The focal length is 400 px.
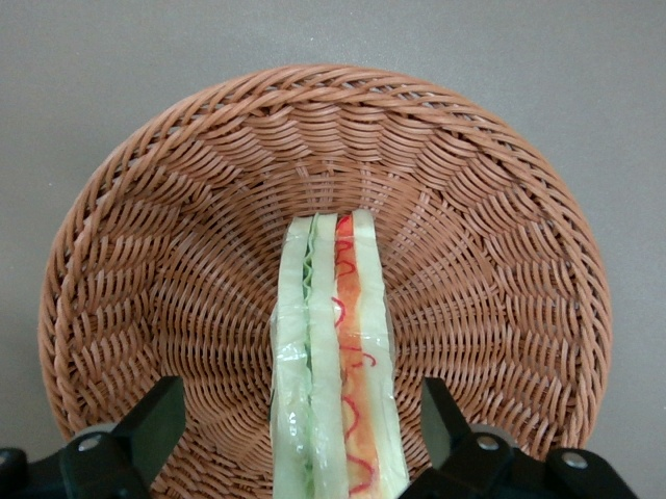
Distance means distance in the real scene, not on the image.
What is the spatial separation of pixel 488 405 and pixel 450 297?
0.075m

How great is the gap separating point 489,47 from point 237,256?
0.187 metres

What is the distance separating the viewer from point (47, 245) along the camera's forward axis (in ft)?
0.830

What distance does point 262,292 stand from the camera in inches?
9.68

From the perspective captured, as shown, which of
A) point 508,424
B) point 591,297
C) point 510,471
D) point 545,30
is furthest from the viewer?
point 508,424

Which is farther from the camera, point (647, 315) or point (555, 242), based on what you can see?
point (647, 315)

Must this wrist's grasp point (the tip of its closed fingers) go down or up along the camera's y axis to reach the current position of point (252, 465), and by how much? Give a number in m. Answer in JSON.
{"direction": "down", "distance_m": 0.086}

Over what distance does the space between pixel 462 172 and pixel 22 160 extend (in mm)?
257

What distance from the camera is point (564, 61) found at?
0.738 ft

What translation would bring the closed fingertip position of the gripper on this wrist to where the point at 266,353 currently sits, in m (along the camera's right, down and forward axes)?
(-0.031, 0.010, 0.088)

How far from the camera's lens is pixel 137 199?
20.4 centimetres

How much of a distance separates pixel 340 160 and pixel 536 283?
12.7cm

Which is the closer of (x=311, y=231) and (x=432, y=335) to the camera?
(x=311, y=231)

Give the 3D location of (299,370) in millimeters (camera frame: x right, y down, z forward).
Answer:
(-15, 47, 164)

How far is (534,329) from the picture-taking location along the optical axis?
231mm

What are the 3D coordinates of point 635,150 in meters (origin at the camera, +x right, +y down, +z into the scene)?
(0.175, -0.061, 0.235)

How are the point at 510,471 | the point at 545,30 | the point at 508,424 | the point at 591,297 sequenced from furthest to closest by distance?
the point at 508,424 > the point at 545,30 > the point at 591,297 > the point at 510,471

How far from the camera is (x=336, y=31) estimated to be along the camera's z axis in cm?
22.4

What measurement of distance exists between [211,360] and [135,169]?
124mm

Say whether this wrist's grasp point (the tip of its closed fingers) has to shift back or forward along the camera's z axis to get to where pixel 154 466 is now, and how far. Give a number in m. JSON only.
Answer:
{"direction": "back", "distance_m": 0.039}

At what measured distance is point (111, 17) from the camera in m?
0.224

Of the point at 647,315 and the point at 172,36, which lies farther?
the point at 647,315

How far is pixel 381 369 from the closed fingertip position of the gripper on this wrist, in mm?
31

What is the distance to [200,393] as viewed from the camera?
256mm

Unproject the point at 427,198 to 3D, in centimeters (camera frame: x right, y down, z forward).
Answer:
(5.2, -3.2, 23.0)

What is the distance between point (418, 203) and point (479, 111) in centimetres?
6.3

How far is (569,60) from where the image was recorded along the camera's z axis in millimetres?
225
